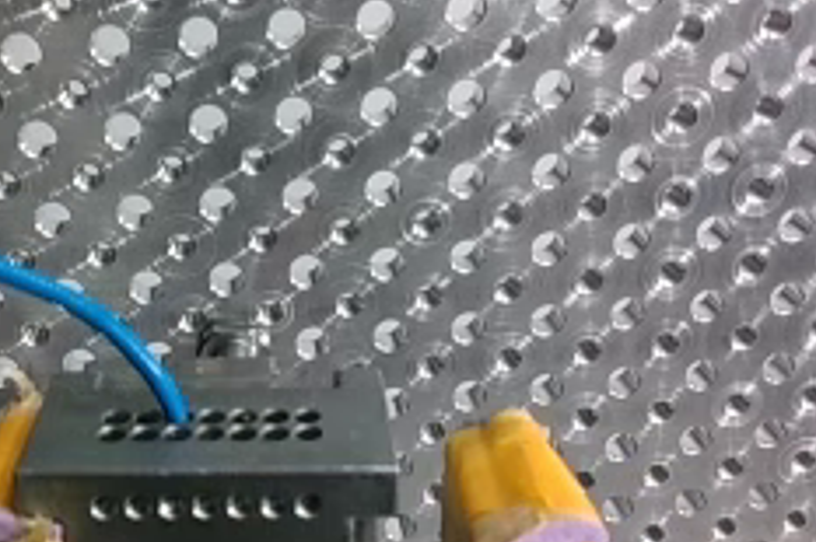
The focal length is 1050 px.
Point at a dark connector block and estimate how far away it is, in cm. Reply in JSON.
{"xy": [211, 477], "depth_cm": 12.7}
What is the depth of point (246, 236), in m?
0.257
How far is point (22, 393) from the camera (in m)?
0.271
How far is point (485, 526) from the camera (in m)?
0.110
